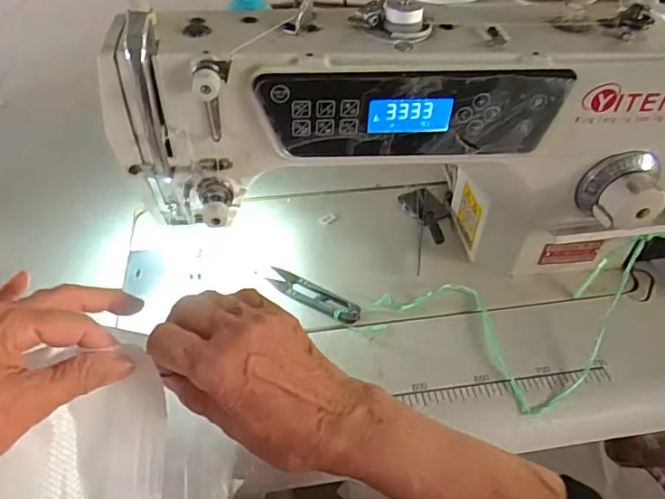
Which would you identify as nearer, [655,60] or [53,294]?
[53,294]

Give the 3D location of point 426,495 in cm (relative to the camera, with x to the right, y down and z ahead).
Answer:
(4.9, 12.7, 27.5)

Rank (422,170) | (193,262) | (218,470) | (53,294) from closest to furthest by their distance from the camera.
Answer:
(53,294), (218,470), (193,262), (422,170)

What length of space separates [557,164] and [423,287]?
0.492 ft

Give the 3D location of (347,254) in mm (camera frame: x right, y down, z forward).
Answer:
(14, 4, 492)

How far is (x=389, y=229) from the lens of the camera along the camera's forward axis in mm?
511

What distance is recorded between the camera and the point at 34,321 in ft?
0.845

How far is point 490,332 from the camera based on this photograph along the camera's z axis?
42.6cm

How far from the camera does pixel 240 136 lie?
0.346 m

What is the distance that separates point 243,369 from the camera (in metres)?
0.273

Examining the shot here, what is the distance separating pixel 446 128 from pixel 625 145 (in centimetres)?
14.1

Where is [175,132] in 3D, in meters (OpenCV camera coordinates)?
(-0.101, -0.076, 0.333)

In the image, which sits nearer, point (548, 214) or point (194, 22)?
point (194, 22)

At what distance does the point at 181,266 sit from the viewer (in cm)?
47.6

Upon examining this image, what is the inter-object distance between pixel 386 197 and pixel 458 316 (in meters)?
0.161

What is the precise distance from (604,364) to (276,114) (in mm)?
310

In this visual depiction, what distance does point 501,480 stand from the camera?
0.278 m

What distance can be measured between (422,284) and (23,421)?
31.2 cm

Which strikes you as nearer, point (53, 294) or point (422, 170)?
point (53, 294)

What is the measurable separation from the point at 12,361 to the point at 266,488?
6.82 inches

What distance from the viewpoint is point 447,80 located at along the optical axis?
1.070 feet

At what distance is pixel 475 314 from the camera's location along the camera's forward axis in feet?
1.438

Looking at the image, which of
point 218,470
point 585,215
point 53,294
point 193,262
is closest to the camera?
point 53,294
